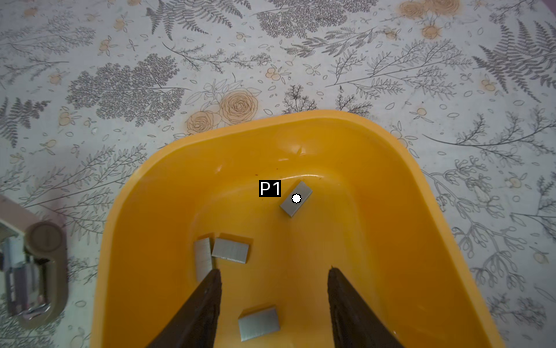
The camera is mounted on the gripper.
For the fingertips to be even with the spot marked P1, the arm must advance 0.067 metres.
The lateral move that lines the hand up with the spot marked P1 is 0.019 metres right.
